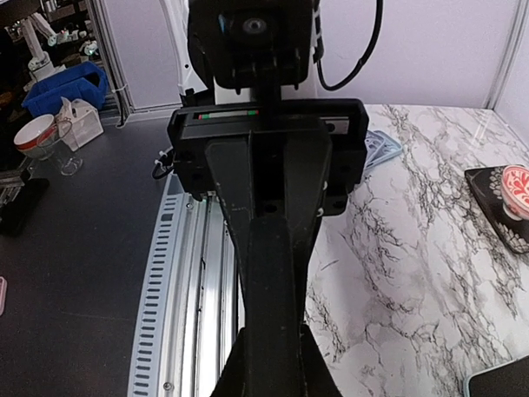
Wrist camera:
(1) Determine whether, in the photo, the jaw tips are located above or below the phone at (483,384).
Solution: above
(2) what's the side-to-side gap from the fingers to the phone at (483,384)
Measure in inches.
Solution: right: 9.9 inches
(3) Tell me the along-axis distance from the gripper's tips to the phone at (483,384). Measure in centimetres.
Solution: 5.1 centimetres
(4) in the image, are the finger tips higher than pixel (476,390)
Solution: yes
